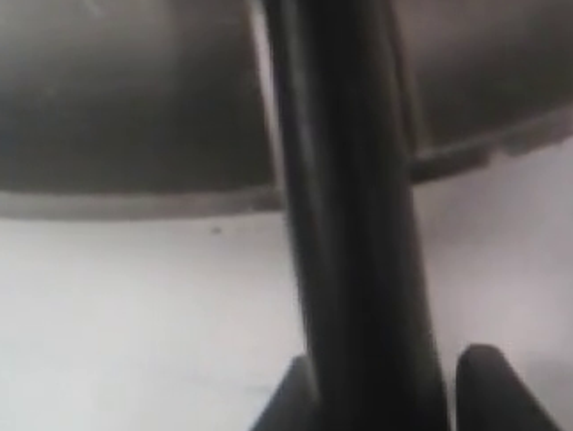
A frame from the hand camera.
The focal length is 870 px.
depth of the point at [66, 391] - 5.5 in
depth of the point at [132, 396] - 5.4 in
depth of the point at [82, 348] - 5.4 in
